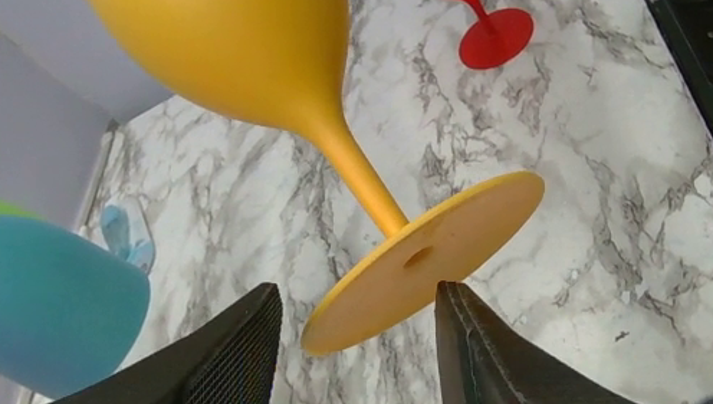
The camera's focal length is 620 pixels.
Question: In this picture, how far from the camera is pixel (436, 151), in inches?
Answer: Roughly 21.5 inches from the viewpoint.

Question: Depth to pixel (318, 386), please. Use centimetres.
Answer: Around 47.6 centimetres.

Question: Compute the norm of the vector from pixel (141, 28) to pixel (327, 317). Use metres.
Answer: I get 0.101 metres.

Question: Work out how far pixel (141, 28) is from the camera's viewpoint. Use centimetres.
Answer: 18.1 centimetres.

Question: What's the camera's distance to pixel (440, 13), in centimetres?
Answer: Its depth is about 65.3 centimetres.

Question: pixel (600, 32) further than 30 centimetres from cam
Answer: Yes.

